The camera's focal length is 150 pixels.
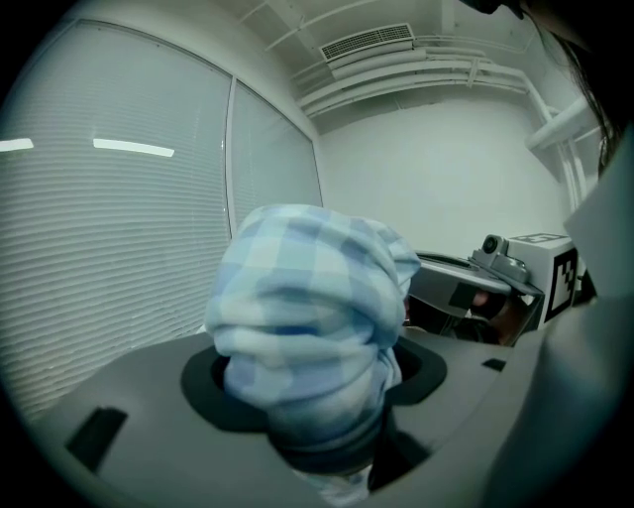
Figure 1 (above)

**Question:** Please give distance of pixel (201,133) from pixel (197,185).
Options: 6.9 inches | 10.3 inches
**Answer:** 10.3 inches

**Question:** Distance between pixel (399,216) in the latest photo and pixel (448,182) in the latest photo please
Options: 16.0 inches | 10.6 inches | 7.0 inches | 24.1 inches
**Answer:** 24.1 inches

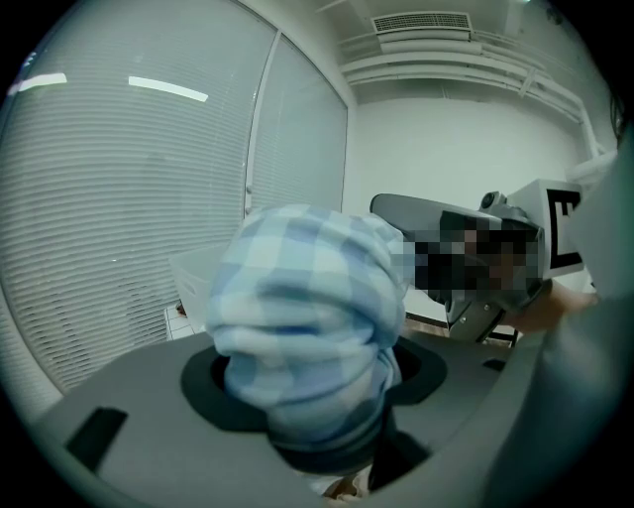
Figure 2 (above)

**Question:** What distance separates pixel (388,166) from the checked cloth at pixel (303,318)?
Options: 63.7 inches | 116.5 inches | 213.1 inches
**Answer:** 63.7 inches

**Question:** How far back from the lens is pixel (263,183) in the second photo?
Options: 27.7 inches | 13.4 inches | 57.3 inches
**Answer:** 27.7 inches

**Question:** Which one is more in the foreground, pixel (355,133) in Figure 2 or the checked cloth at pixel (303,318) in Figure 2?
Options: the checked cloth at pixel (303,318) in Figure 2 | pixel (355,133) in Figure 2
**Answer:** the checked cloth at pixel (303,318) in Figure 2

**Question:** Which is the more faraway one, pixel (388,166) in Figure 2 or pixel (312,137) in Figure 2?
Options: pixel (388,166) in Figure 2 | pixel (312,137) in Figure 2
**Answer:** pixel (388,166) in Figure 2

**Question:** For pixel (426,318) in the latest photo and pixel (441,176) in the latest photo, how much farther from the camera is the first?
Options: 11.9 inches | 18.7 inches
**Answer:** 11.9 inches

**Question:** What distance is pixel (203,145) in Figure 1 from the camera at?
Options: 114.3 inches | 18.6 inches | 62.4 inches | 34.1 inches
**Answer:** 18.6 inches

